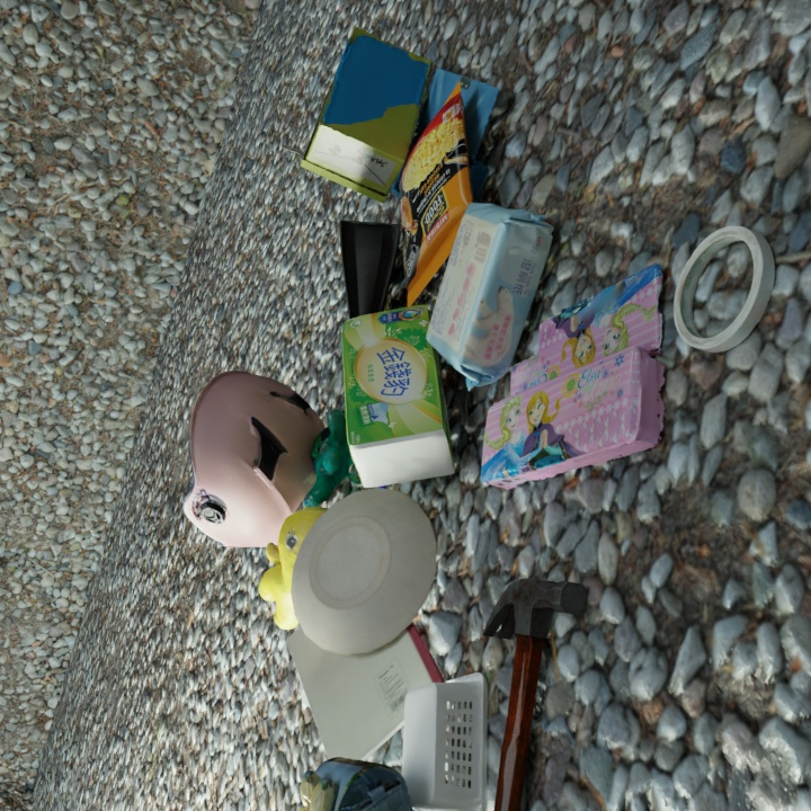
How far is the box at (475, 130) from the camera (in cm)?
127.2
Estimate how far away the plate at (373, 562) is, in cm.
112.4
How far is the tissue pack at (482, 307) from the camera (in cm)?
104.1
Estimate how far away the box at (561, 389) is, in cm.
90.2
